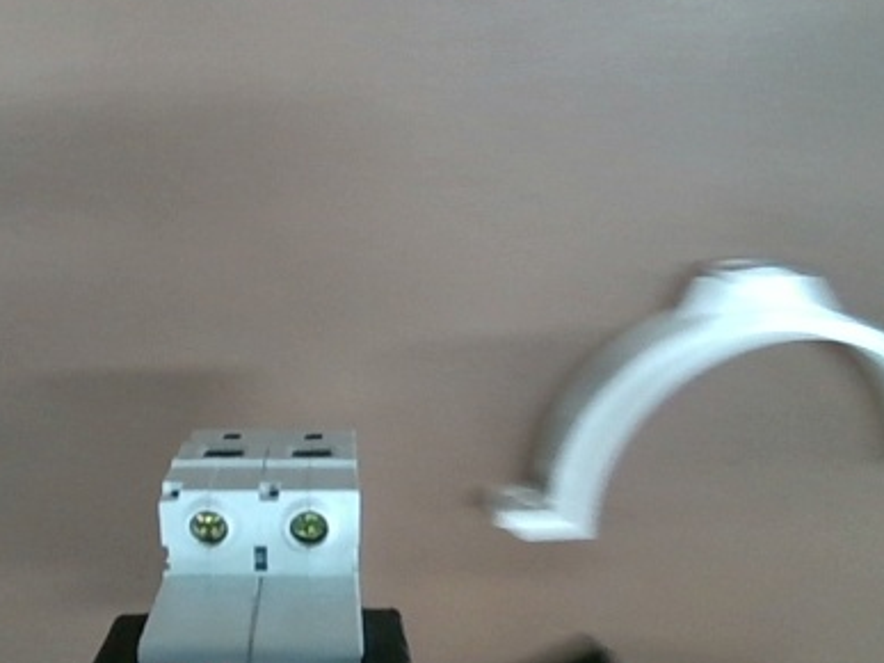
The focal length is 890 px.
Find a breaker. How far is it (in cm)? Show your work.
Position in the image: (250, 652)
Edges: (139, 658), (361, 651)
Size in the image = √((361 - 139)² + (658 - 651)²) = 222 px
Physical size ≈ 3.5 cm
Depth = focal length · physical size / size in the image = 890 · 3.5 / 222 = 14.0 cm
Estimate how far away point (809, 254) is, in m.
0.258
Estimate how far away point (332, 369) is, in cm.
27.0
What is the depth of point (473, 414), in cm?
27.4
